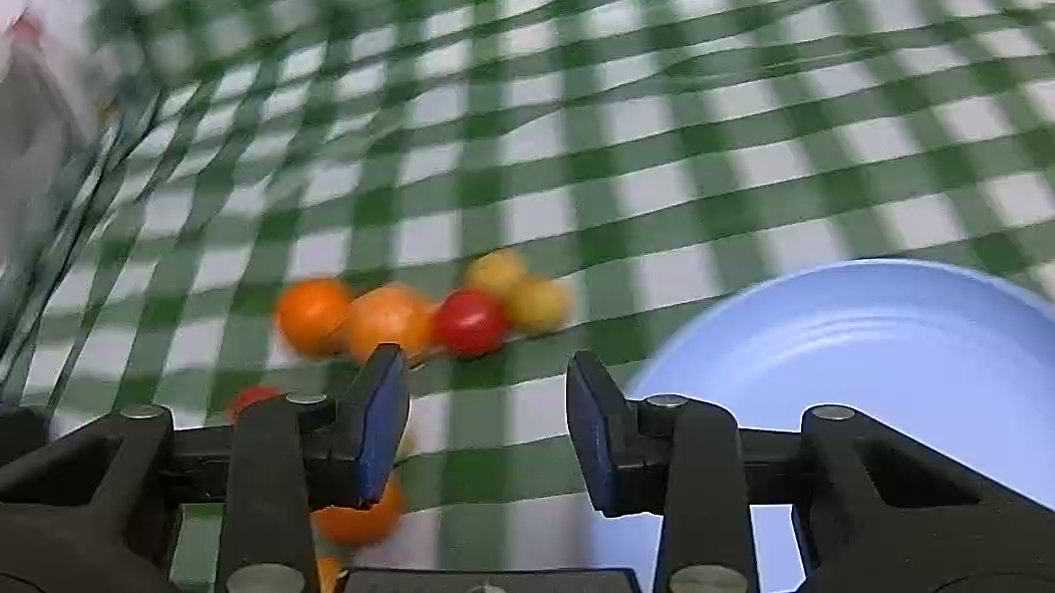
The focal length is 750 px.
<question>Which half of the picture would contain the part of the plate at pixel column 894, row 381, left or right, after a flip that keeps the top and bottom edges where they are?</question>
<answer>Left.</answer>
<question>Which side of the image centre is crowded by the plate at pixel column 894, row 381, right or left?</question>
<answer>Right.</answer>
